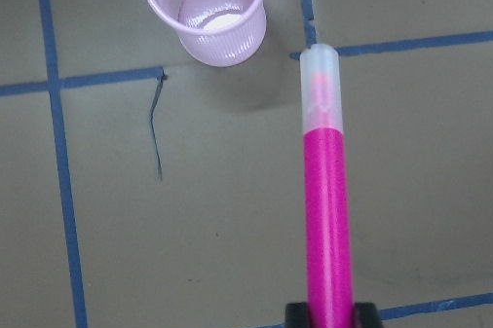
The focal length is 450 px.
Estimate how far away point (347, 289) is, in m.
0.151
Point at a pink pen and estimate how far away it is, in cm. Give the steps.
Position in the image: (330, 301)
Opposite edges: (306, 224), (348, 222)
Span in pixels = √((348 - 306)² + (224 - 222)²) = 42 px
Physical span ≈ 1.5 cm
Distance = focal length × physical span / span in pixels = 450 × 1.5 / 42 = 16.1 cm
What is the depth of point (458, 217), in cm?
42.2
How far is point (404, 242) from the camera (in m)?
0.420
